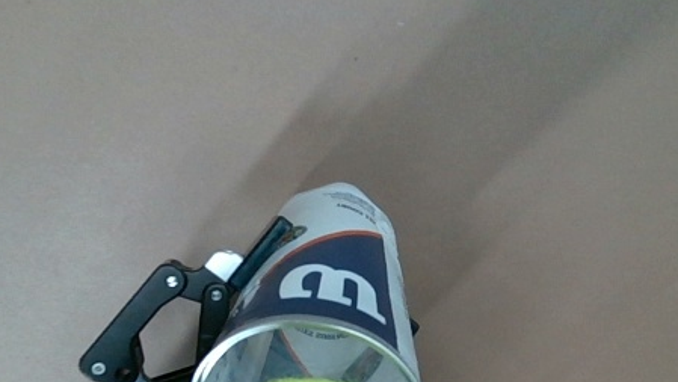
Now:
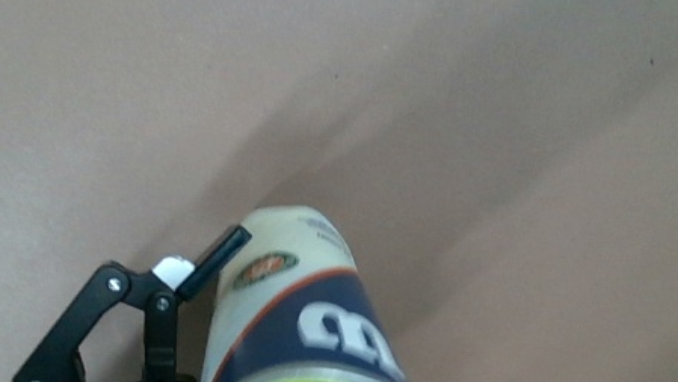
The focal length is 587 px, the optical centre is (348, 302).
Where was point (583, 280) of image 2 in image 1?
[632, 230]
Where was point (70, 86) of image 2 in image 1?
[114, 104]
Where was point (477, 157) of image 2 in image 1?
[506, 119]
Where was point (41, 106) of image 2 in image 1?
[92, 125]
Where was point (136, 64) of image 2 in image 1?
[170, 74]
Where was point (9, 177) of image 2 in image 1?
[73, 193]
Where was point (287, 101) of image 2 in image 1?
[312, 90]
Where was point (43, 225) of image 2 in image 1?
[107, 233]
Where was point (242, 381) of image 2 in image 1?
moved
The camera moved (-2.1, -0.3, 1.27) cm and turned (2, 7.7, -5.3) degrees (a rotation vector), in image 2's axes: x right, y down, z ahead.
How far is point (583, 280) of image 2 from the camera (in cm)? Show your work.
Same point in image 1: (632, 230)
Lens distortion: small
Without the rotation = (632, 230) rotated by (-2, -7.7, 5.3) degrees = (544, 275)
Parallax in x = 544 − 583 = -39 px
Pixels from centre = 544 − 348 = 196 px
Depth = (focal length × move right − pixels from centre × move ahead) / parallax = (587 × (-2.1) − 196 × 1.27) / (-39) = (-1232.7 − 248.92) / (-39) = -1481.62 / (-39) = 38.0 cm
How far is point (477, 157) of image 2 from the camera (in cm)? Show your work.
Same point in image 1: (506, 119)
Lens distortion: small
Without the rotation = (506, 119) rotated by (-2, -7.7, 5.3) degrees = (437, 157)
Parallax in x = 437 − 477 = -40 px
Pixels from centre = 437 − 348 = 89 px
Depth = (focal length × move right − pixels from centre × move ahead) / parallax = (587 × (-2.1) − 89 × 1.27) / (-40) = (-1232.7 − 113.03) / (-40) = -1345.73 / (-40) = 33.6 cm
